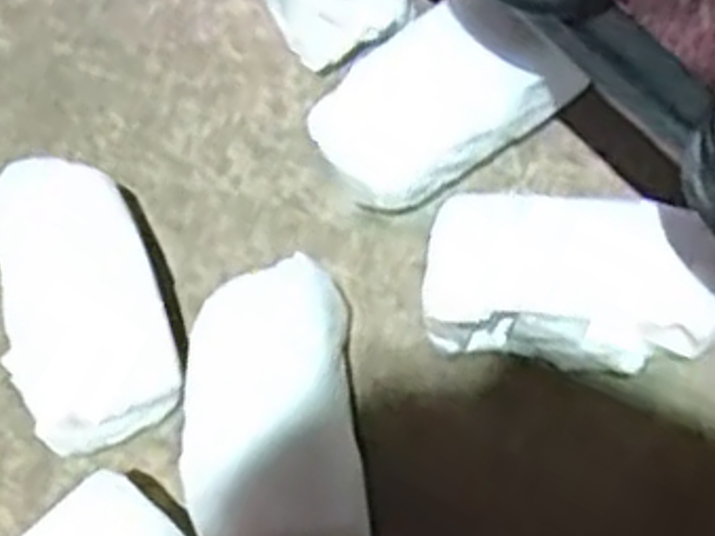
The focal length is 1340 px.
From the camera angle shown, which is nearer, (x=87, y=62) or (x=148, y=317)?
(x=148, y=317)

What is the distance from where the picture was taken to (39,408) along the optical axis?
51.8 centimetres

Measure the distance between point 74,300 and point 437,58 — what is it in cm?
17.4

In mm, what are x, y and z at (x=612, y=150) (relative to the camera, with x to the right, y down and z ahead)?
(111, -51, 576)

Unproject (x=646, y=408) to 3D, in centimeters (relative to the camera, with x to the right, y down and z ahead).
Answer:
(11.3, 5.5, 52.3)

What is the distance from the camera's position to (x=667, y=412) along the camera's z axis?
0.523 metres

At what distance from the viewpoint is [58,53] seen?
61.9 centimetres

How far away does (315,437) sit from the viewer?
495 millimetres

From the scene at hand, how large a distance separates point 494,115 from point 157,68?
0.170 meters

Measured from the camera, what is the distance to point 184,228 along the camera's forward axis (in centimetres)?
58.7

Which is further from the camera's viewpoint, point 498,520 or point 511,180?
point 511,180

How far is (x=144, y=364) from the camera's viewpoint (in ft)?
1.724

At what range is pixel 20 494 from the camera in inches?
21.64

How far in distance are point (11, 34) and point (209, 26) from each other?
93mm

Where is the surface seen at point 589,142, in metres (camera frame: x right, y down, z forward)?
(0.101, -0.055, 0.577)

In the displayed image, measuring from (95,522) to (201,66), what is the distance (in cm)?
22.6

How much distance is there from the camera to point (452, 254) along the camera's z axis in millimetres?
513

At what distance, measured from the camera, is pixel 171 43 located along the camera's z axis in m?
0.621

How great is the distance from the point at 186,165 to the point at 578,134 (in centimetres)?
17.4

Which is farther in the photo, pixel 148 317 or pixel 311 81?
pixel 311 81

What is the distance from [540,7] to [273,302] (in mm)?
151
